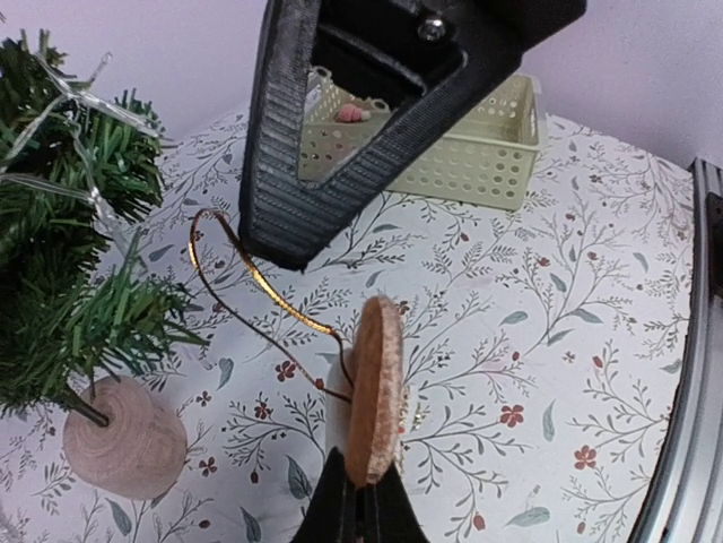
Input: Estimate how far from the lens point (220, 146) is. Use a full sentence.
Output: The distance from the camera to point (220, 146) comes out to 527 mm.
Input: how far is point (443, 414) from point (616, 477) in real life
Use a full sentence.
Output: Point (443, 414) lies at a distance from point (616, 477) of about 136 mm.
Input: the depth at point (281, 204)? Use a full sentence.
Output: Point (281, 204) has a depth from the camera of 76 mm.
Input: How far is point (281, 204) from point (503, 191)? Use a full sentence.
Output: The distance of point (281, 204) from point (503, 191) is about 331 mm.
Input: Can you tell me whether point (616, 477) or point (580, 131) is closer to the camera? Use a full sentence.
Output: Of point (616, 477) and point (580, 131), the one in front from the camera's view is point (616, 477).
Input: how much further is point (503, 191) than point (443, 414) from the cam
Use a full sentence.
Output: Relative to the camera, point (503, 191) is deeper than point (443, 414) by 113 mm.
Input: Compute the depth of point (71, 381) in camera coordinates. Use a full sentence.
Output: Seen from the camera, point (71, 381) lies at a depth of 279 mm.
